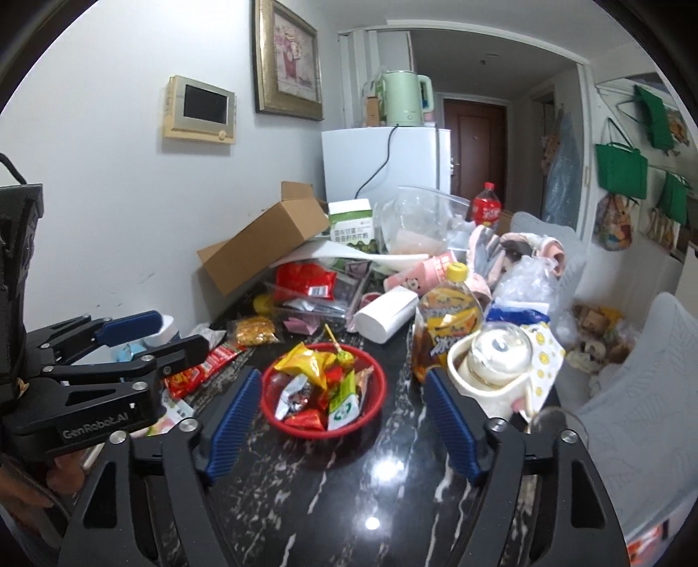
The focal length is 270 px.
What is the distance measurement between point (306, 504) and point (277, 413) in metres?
0.130

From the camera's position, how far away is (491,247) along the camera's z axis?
62.5cm

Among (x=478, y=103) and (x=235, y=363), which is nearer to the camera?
(x=235, y=363)

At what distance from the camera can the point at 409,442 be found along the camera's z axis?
32.8cm

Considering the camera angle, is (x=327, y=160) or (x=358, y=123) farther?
(x=358, y=123)

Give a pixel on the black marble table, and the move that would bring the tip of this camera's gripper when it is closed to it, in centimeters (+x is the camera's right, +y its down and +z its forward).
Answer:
[349,489], offset (0.7, 20.3, 14.5)

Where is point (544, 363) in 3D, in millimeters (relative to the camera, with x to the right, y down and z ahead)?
(339, 110, 352)

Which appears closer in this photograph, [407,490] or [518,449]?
[518,449]

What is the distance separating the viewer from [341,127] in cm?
134.1

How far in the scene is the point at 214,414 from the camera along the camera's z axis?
0.280ft

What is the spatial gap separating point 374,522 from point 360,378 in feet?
0.673

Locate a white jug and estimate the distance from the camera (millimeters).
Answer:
(497, 371), 246 millimeters

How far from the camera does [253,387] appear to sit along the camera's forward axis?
4.42 inches

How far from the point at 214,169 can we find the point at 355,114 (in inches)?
47.87

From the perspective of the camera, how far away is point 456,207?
56.2cm

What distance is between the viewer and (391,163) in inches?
36.43

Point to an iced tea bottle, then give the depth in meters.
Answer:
(449,314), 0.344 meters

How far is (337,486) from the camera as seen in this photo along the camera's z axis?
0.278 meters

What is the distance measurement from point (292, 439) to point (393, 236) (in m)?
0.559

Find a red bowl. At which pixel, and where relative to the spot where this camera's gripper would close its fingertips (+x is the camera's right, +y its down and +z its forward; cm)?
(375,404), offset (4.1, 10.2, 20.1)

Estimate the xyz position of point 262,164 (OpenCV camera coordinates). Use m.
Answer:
(-0.256, -0.424, 0.750)
